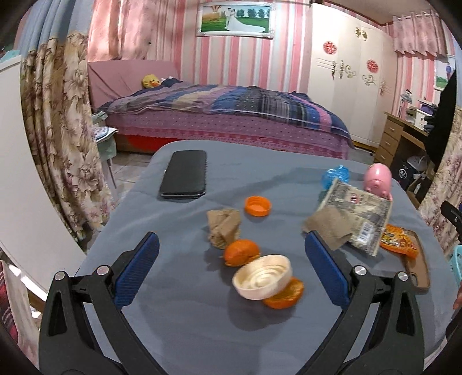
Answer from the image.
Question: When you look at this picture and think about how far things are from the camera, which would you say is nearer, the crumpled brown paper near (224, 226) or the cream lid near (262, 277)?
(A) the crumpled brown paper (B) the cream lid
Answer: (B) the cream lid

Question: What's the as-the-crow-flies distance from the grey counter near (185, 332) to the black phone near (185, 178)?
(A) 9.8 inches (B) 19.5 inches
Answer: (A) 9.8 inches

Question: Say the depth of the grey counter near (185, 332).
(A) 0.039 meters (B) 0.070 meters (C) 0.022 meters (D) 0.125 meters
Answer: (D) 0.125 meters

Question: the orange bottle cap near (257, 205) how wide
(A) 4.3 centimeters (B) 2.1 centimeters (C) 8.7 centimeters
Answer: (A) 4.3 centimeters

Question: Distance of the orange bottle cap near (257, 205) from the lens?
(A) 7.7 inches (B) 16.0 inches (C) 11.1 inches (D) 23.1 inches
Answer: (C) 11.1 inches

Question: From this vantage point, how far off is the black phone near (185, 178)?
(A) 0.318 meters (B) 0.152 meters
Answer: (A) 0.318 meters

